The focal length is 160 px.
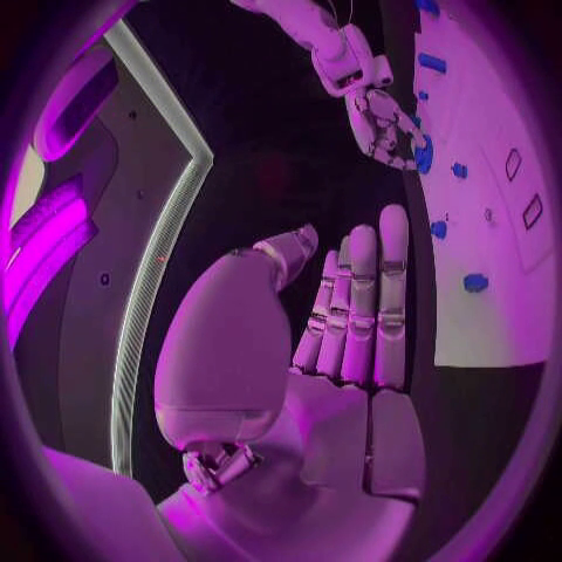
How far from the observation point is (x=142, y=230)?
3.139 ft
